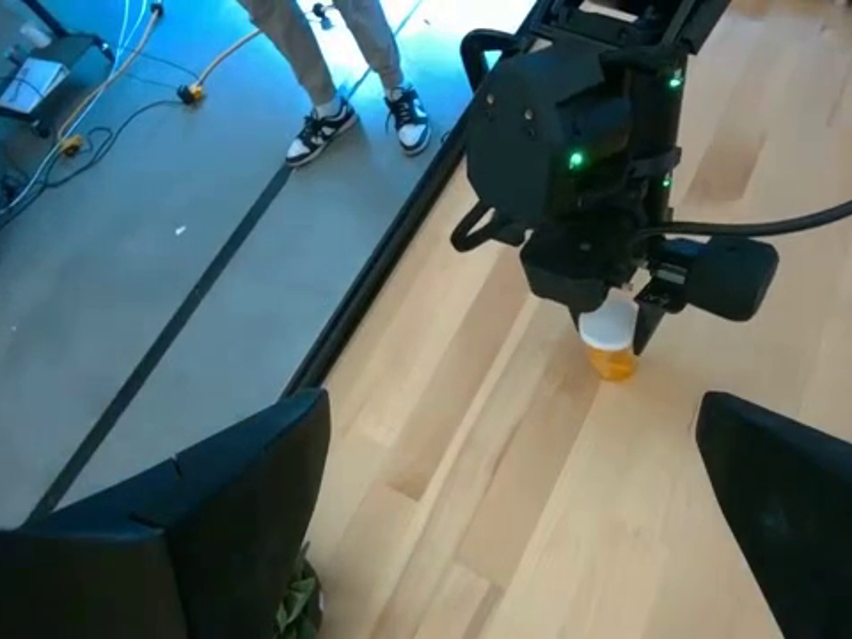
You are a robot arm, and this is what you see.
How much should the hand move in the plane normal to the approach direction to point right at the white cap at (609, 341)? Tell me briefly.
Move 9.6 centimetres to the right and 9.8 centimetres down.
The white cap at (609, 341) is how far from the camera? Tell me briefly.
Estimated at 41.7 centimetres.
